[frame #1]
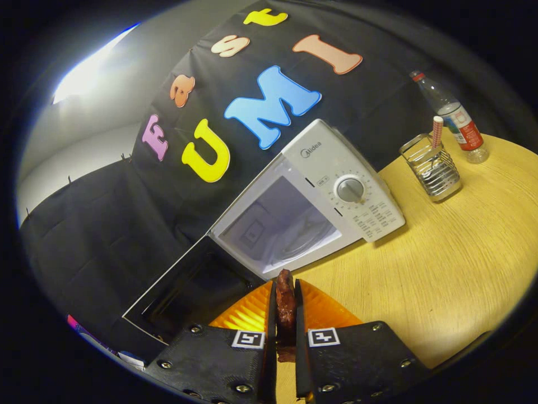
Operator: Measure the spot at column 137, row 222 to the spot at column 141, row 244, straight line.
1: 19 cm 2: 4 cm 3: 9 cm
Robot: 1
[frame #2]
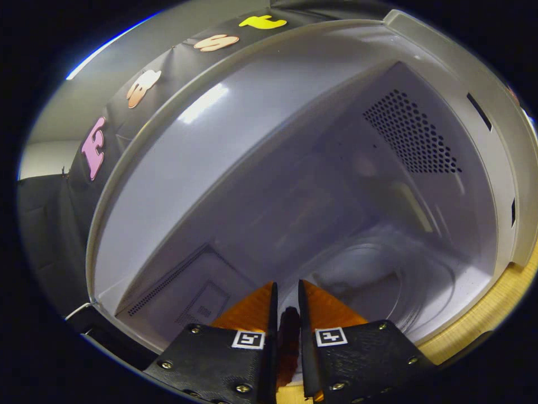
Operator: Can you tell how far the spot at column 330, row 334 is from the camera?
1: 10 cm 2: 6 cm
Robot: 2
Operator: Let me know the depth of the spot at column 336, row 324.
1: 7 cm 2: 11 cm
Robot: 1
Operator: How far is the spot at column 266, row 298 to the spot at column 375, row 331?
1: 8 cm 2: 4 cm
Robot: 1
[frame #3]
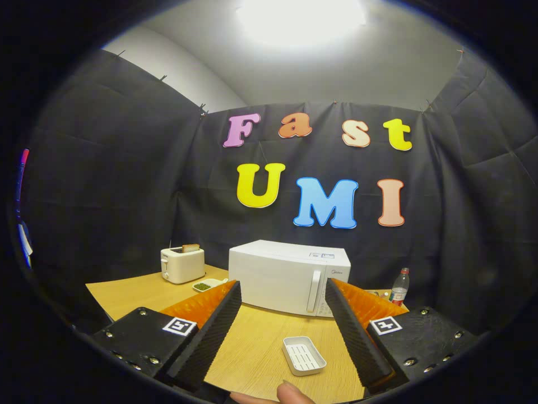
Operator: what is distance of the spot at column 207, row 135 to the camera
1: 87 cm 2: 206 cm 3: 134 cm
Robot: 3
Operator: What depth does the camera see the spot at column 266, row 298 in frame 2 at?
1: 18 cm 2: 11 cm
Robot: 2
